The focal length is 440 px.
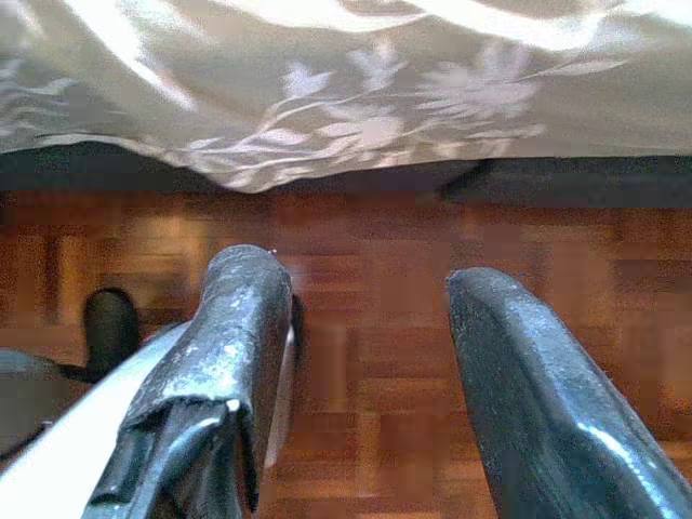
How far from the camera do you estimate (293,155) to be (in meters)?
0.369

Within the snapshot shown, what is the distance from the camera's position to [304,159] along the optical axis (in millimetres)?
381

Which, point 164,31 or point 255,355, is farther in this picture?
point 164,31

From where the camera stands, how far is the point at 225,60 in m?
0.260

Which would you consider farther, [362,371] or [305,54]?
[362,371]

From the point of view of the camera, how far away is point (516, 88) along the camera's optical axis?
304 mm

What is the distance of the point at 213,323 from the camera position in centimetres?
6.5

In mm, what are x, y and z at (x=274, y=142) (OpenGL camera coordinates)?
(-56, 91, -349)

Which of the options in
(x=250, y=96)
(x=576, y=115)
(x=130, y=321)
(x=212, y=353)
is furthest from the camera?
(x=130, y=321)

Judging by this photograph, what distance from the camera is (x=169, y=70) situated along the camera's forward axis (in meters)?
0.260

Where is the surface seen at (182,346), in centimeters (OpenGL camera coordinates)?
(-2.3, -1.3, -6.2)

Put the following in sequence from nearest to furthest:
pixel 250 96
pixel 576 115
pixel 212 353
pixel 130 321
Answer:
1. pixel 212 353
2. pixel 250 96
3. pixel 576 115
4. pixel 130 321

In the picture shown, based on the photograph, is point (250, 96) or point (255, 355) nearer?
point (255, 355)

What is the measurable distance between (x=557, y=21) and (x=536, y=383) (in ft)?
0.905

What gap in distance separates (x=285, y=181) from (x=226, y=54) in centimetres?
17.3

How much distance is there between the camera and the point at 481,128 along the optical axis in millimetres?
359

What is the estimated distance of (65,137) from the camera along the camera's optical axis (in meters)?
0.365

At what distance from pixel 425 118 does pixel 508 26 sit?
93mm

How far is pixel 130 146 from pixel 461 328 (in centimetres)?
37.0

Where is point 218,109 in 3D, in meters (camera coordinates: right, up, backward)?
(-0.086, 0.100, -0.298)

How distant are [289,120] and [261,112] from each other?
0.93 inches

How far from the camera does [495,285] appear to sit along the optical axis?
0.084 m

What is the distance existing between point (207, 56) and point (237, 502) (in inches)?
10.07
